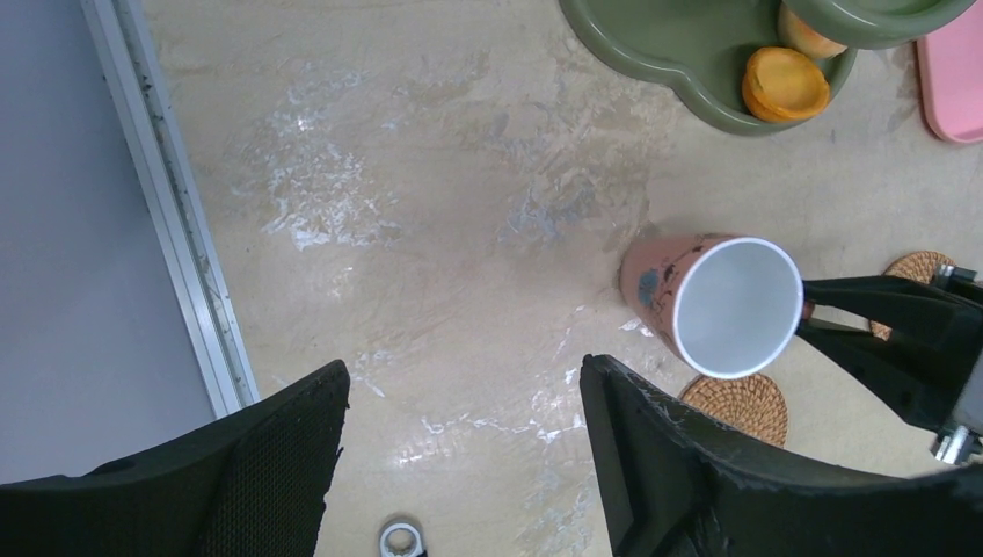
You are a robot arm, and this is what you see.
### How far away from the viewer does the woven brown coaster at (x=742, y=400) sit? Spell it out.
Forty centimetres

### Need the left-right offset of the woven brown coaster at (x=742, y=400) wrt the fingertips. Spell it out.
Twenty-one centimetres to the right

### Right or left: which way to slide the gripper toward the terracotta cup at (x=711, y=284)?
Right

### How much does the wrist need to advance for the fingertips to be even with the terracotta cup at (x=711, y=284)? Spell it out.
Fourteen centimetres

